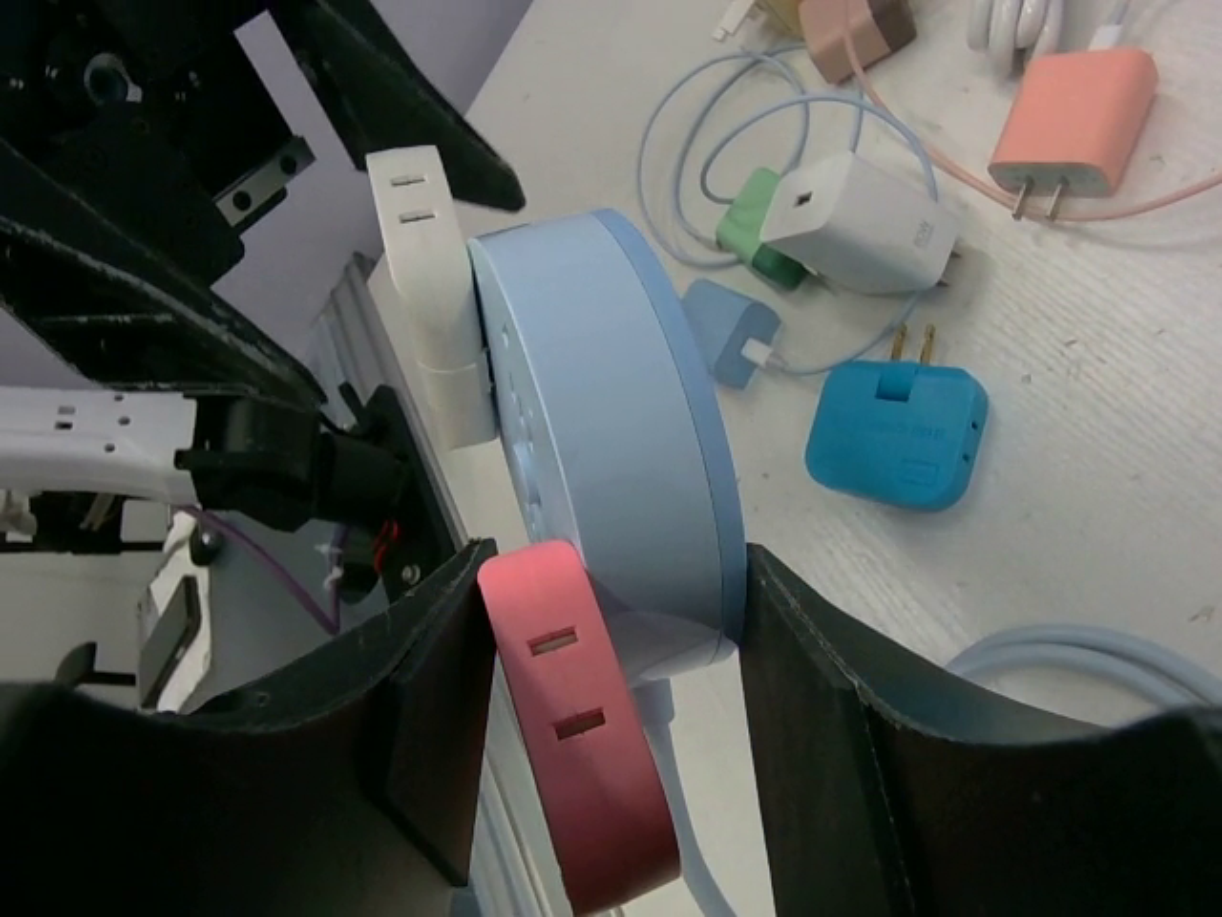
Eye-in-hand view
- What's the distance to the white charger located at (x=867, y=230) from the camera position?
- Somewhere near 27.5 centimetres.
- What's the biggest dimension of the white charger located at (x=867, y=230)?
- 7.5 centimetres end to end.
- Compute the depth of the small blue plug located at (x=898, y=430) in camera coordinates.
- Looks like 29.1 centimetres.
